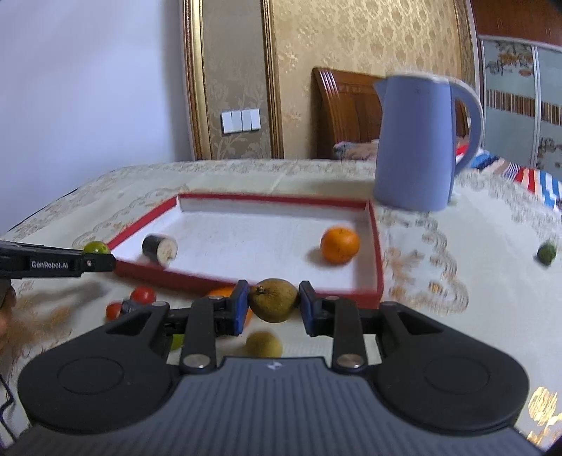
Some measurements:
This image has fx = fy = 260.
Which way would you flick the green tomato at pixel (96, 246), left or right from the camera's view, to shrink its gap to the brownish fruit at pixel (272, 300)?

right

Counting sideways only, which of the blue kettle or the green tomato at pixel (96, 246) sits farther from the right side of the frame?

the green tomato

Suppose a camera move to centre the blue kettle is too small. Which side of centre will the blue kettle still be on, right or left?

right

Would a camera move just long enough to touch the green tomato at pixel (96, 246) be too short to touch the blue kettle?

yes

